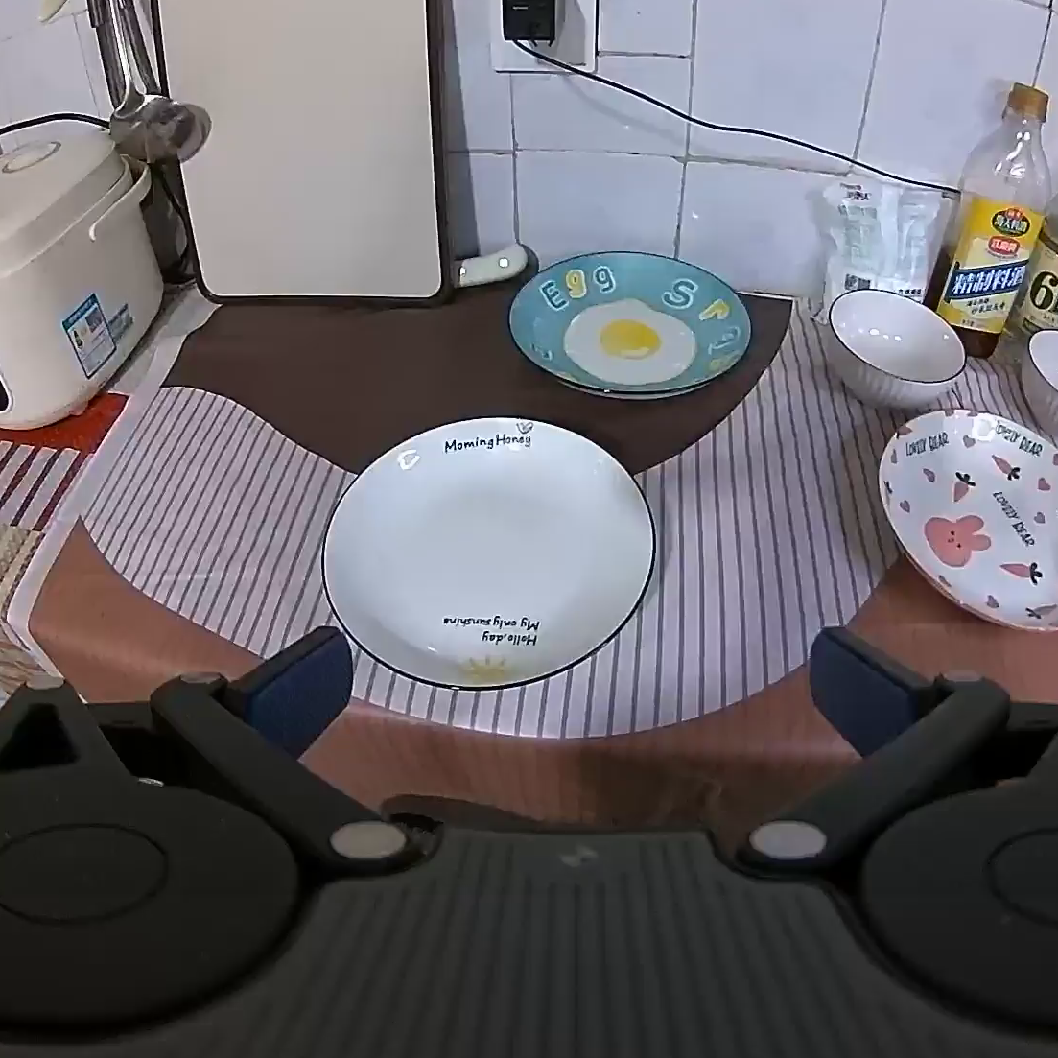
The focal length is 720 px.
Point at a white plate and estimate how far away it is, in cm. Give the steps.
Position in the image: (489, 552)
Edge pixels: (322, 553), (655, 553)
Size in the image = 655 − 322 = 333 px
True size ≈ 20.6 cm
Distance from the camera = focal length × true size ÷ size in the image = 720 × 20.6 ÷ 333 = 44.5 cm
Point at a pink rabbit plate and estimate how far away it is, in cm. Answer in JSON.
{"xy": [998, 518], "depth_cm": 47.1}
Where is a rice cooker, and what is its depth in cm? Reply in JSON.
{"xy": [29, 278], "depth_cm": 44.8}
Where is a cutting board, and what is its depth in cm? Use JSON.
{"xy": [307, 105], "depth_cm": 53.9}
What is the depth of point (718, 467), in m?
0.517
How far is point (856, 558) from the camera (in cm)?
46.0
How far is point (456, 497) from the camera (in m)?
0.487
